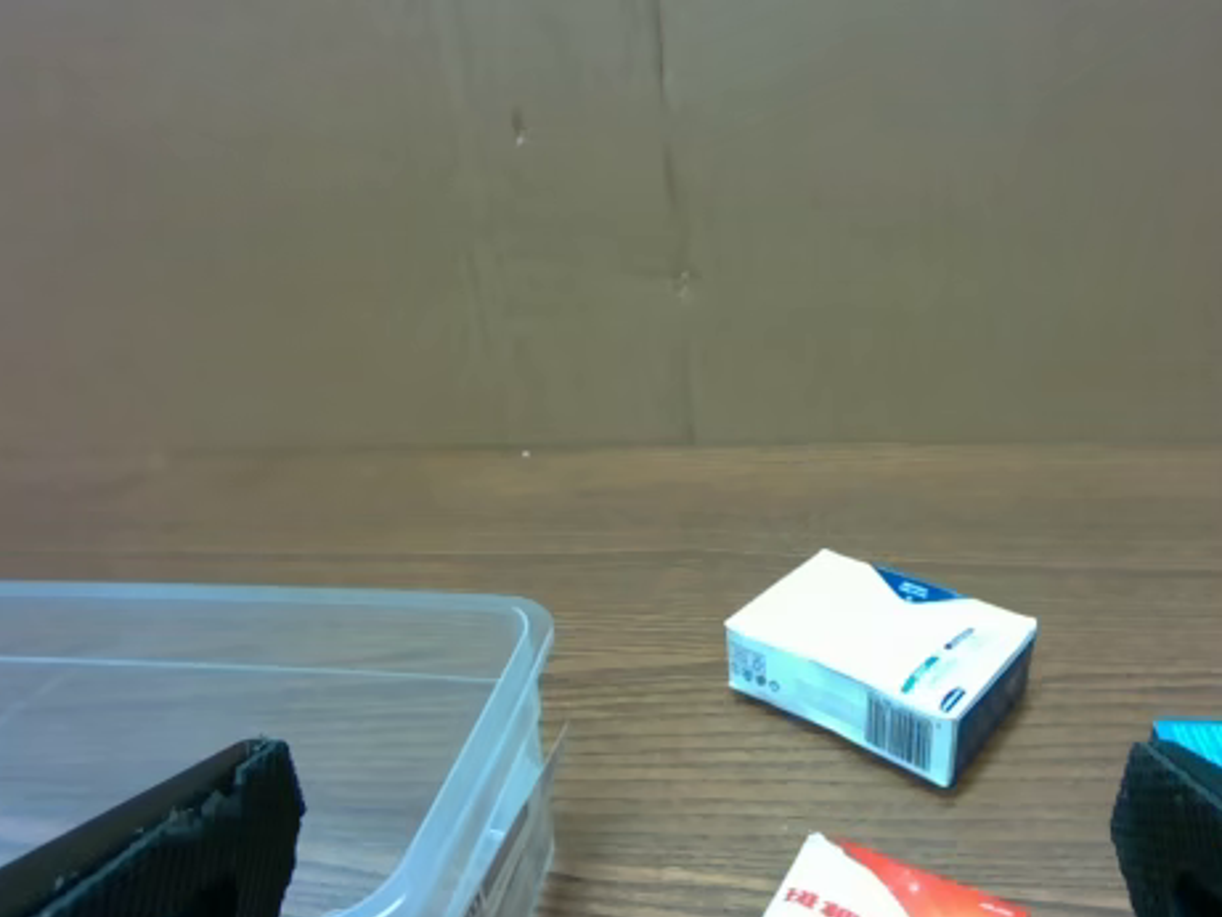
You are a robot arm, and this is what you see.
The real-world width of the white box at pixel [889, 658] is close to 0.112 m.
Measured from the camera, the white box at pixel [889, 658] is 0.343 m away.
